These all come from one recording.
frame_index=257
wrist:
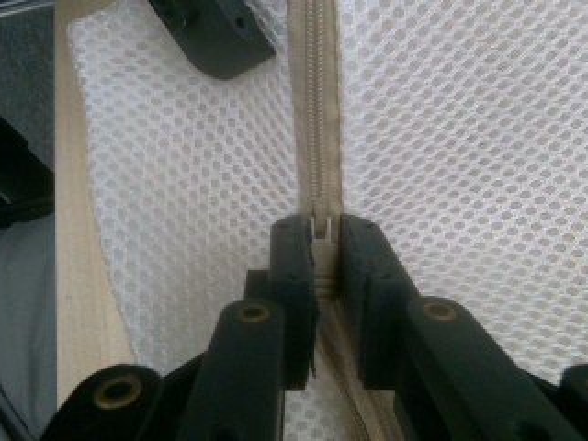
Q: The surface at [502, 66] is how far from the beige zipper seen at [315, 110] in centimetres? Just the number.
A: 5.0
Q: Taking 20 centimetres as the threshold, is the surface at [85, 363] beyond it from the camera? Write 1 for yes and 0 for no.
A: 0
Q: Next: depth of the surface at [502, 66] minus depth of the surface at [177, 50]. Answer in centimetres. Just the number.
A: -2.0
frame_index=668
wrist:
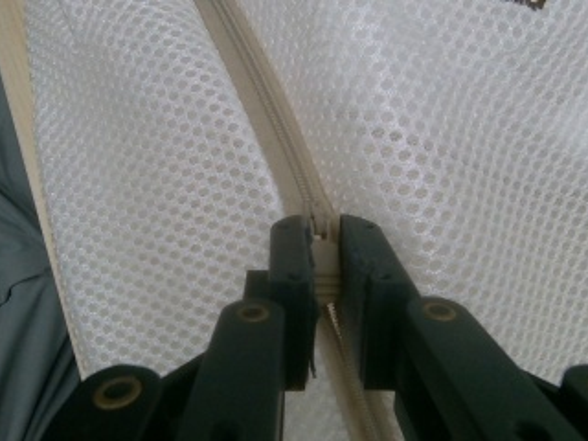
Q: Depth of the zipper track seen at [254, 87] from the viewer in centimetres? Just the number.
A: 10.9
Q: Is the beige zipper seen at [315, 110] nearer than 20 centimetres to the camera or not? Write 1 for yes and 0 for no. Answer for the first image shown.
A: 1
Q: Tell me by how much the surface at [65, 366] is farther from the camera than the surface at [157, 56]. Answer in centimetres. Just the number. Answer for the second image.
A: 10.5
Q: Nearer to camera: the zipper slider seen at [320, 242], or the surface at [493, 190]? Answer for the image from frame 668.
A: zipper slider seen at [320, 242]
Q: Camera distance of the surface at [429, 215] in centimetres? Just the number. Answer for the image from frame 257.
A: 10.1
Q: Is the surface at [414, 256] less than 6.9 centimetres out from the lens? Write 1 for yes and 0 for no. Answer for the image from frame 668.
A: 0
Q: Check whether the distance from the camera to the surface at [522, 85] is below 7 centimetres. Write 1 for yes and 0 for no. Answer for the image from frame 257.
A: 0
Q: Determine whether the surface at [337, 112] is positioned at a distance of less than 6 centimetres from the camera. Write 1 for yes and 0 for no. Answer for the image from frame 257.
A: 0
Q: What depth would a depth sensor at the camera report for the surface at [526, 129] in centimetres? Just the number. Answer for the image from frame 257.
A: 11.3
